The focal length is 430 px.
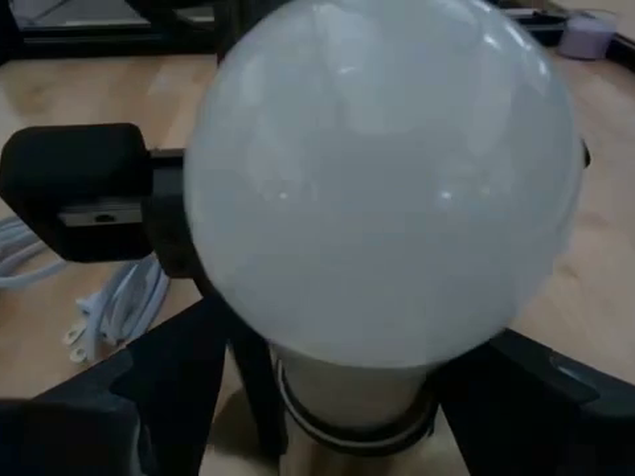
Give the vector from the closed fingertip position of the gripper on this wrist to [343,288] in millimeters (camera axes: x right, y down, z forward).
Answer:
(2, -12, -51)

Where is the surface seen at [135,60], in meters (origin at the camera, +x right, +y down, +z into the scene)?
(-0.220, -0.215, 0.500)

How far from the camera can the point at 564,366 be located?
7.1 centimetres

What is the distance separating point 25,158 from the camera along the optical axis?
115 millimetres

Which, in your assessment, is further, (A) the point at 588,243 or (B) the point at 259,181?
(A) the point at 588,243

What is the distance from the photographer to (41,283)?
225 mm

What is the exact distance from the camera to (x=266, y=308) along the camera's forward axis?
6.2cm

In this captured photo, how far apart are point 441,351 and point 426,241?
18mm

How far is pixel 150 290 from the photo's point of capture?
0.685ft

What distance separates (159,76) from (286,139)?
470mm

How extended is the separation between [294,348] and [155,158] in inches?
3.43

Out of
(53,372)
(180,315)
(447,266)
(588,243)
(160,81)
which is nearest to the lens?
(447,266)

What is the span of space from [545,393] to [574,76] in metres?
0.518

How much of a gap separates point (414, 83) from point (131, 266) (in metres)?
0.175

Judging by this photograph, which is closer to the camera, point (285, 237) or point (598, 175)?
point (285, 237)

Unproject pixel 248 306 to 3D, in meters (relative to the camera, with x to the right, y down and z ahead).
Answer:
(-0.010, 0.010, 0.063)

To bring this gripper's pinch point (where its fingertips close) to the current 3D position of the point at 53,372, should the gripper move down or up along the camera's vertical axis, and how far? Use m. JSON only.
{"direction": "down", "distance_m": 0.042}

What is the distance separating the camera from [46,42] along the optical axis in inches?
19.59

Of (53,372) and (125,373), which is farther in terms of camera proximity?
(53,372)

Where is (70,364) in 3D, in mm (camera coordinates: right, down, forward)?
(-114, 58, 187)

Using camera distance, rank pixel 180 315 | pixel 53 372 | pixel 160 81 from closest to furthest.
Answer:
pixel 180 315 → pixel 53 372 → pixel 160 81

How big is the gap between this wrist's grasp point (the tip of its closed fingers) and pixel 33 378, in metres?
0.154

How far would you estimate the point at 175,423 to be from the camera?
0.070 m

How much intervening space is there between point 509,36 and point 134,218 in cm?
11.8

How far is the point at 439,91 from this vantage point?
5.9cm

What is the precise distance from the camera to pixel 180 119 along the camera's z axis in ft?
1.251

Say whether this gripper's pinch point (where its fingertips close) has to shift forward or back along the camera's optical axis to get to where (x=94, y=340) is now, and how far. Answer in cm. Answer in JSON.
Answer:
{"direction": "forward", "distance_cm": 6.6}
